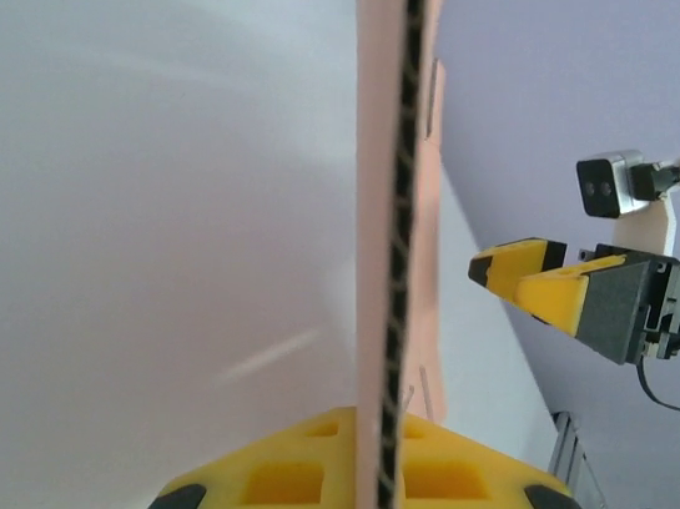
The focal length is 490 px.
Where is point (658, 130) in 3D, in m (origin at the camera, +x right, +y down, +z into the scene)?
(0.404, -0.158, 0.609)

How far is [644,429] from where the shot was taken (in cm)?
73.5

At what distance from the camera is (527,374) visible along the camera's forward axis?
2.366ft

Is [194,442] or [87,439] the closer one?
[87,439]

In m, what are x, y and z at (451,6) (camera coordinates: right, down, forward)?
(0.158, -0.352, 0.688)

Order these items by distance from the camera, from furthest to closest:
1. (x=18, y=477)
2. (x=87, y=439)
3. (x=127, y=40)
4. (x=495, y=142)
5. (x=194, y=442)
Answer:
(x=495, y=142), (x=127, y=40), (x=194, y=442), (x=87, y=439), (x=18, y=477)

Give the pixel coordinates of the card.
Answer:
(384, 202)

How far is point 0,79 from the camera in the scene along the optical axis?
23.2cm

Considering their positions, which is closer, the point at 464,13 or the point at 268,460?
the point at 268,460

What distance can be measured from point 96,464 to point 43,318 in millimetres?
65

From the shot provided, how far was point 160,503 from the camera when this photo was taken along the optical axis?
61 millimetres

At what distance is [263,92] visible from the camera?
0.418m

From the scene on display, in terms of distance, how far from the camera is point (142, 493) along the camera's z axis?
215mm

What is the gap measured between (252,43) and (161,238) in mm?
239

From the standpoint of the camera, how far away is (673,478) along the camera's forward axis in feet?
2.420

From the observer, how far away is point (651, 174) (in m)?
0.283

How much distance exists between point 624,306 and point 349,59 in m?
0.467

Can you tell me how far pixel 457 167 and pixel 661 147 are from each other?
269 millimetres
